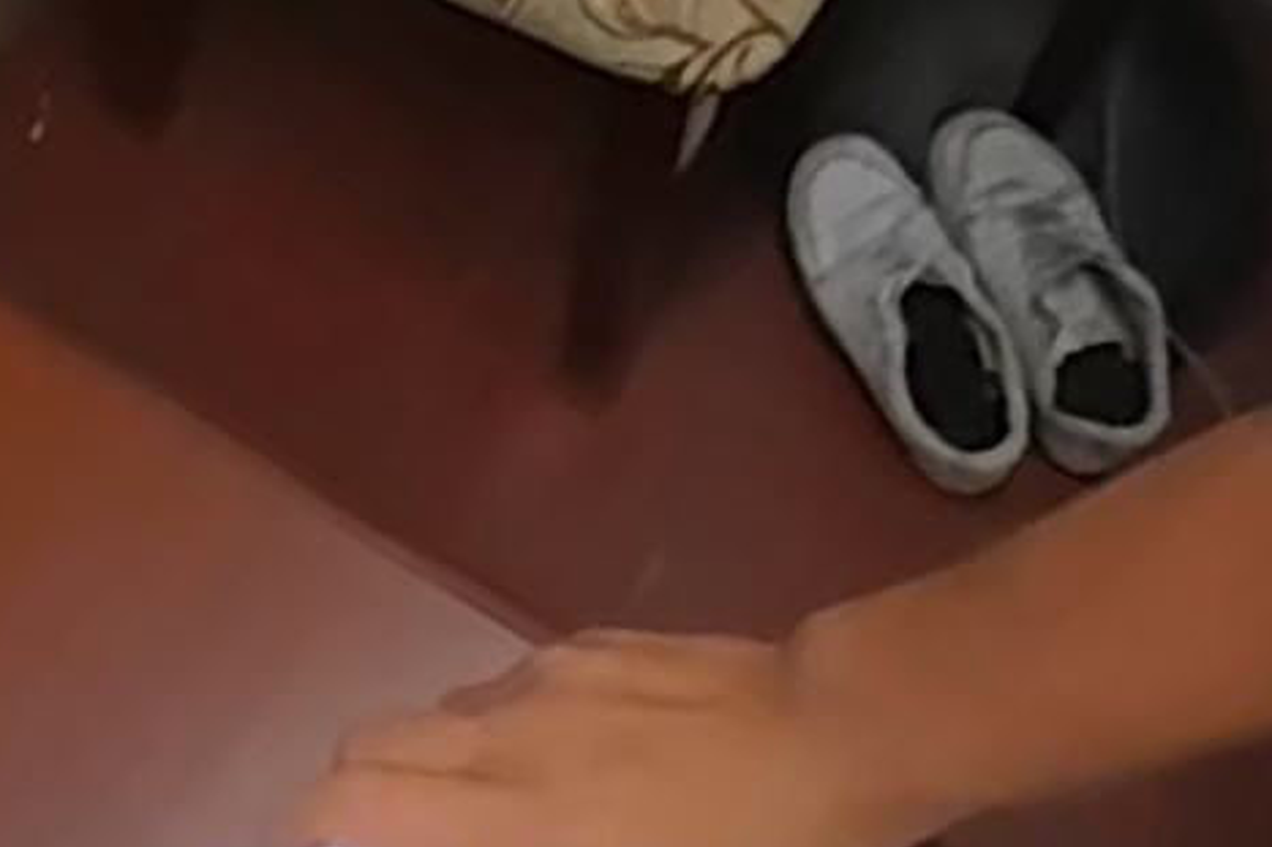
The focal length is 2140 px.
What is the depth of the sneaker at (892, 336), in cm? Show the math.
Edges: (803, 152), (1009, 479)
True span across the line of sight ≈ 25.9 cm
Apparent span = √((1009 - 803)² + (479 - 152)²) = 386 px
Distance = focal length · true span / apparent span = 2140 · 25.9 / 386 = 143.6 cm
